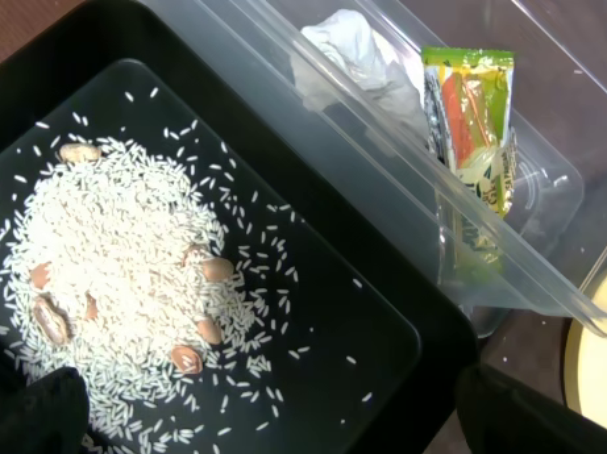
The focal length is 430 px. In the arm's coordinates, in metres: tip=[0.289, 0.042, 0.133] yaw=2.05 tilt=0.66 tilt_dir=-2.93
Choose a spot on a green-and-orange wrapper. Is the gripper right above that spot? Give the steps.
Green-and-orange wrapper: pixel (469, 125)
Spot straight below the gripper: (215, 345)
Error right in the image ≈ 0.140 m
Error up in the image ≈ 0.124 m
Image right, in the arm's axes = (cos(yaw), sin(yaw)) = (cos(2.05), sin(2.05)) = (-0.461, 0.887)
Image up, in the arm's axes = (-sin(yaw), cos(yaw)) = (-0.887, -0.461)
Move = error right * image right + error up * image up = 0.140 * (-0.461, 0.887) + 0.124 * (-0.887, -0.461) = (-0.175, 0.067) m
New position = tip + move = (0.289, 0.042) + (-0.175, 0.067) = (0.114, 0.109) m
Length of the move = sqrt((-0.175)^2 + 0.067^2) = 0.187 m
Lined up (within 0.02 m)? 0.187 >= 0.02, so no
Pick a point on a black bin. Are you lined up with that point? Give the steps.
Black bin: pixel (371, 284)
Spot straight below the gripper: (215, 345)
Error right in the image ≈ 0.090 m
Error up in the image ≈ 0.033 m
Image right, in the arm's axes = (cos(yaw), sin(yaw)) = (cos(2.05), sin(2.05)) = (-0.461, 0.887)
Image up, in the arm's axes = (-sin(yaw), cos(yaw)) = (-0.887, -0.461)
Move = error right * image right + error up * image up = 0.090 * (-0.461, 0.887) + 0.033 * (-0.887, -0.461) = (-0.071, 0.065) m
New position = tip + move = (0.289, 0.042) + (-0.071, 0.065) = (0.218, 0.107) m
Length of the move = sqrt((-0.071)^2 + 0.065^2) = 0.096 m
Lined up (within 0.02 m)? 0.096 >= 0.02, so no
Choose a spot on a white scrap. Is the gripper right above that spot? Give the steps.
White scrap: pixel (350, 48)
Spot straight below the gripper: (215, 345)
Error right in the image ≈ 0.066 m
Error up in the image ≈ 0.159 m
Image right, in the arm's axes = (cos(yaw), sin(yaw)) = (cos(2.05), sin(2.05)) = (-0.461, 0.887)
Image up, in the arm's axes = (-sin(yaw), cos(yaw)) = (-0.887, -0.461)
Move = error right * image right + error up * image up = 0.066 * (-0.461, 0.887) + 0.159 * (-0.887, -0.461) = (-0.171, -0.015) m
New position = tip + move = (0.289, 0.042) + (-0.171, -0.015) = (0.118, 0.027) m
Length of the move = sqrt((-0.171)^2 + (-0.015)^2) = 0.172 m
Lined up (within 0.02 m)? 0.172 >= 0.02, so no
